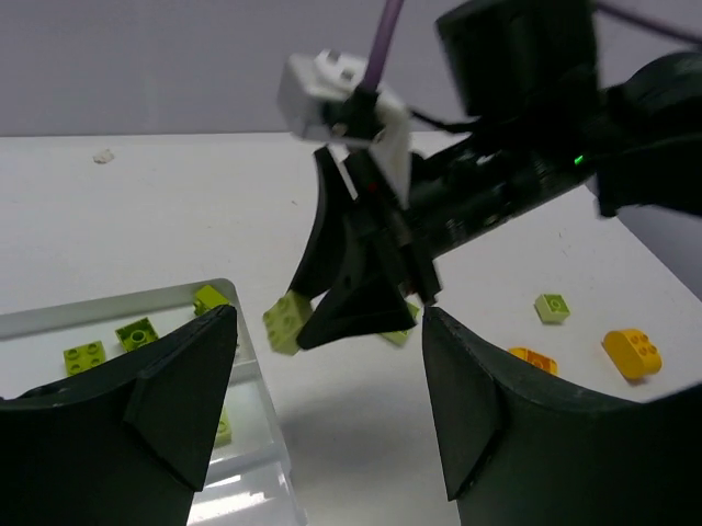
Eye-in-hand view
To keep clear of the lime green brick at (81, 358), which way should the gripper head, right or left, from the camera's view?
Right
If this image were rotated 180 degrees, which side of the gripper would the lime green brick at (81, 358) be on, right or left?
Right
